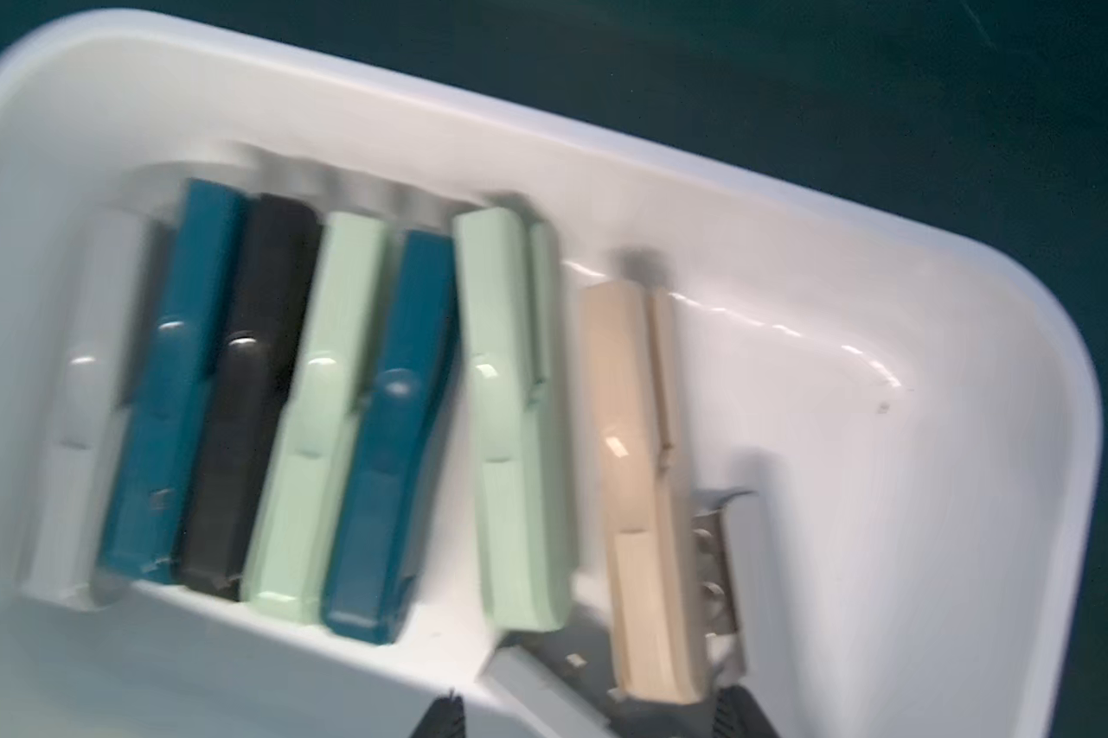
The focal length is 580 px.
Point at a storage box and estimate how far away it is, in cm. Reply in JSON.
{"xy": [140, 722], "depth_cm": 22.0}
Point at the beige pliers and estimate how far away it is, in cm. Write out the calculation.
Pixel: (643, 490)
Edge pixels: (599, 497), (691, 487)
Apparent span = sqrt((691 - 599)^2 + (497 - 487)^2) = 93 px
Real span ≈ 3.3 cm
Distance from the camera = focal length * real span / apparent span = 580 * 3.3 / 93 = 20.6 cm
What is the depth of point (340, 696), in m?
0.236
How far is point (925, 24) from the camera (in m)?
0.243
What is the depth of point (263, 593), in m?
0.207
